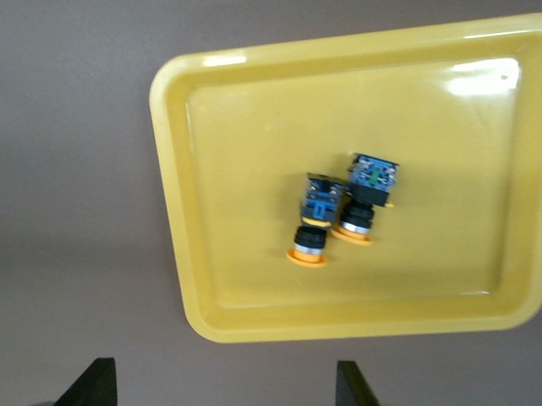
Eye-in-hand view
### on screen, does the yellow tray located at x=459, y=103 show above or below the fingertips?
above

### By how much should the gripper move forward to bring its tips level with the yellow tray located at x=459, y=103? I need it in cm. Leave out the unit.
17.5

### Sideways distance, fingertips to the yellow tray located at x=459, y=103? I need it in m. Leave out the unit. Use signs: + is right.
+0.188

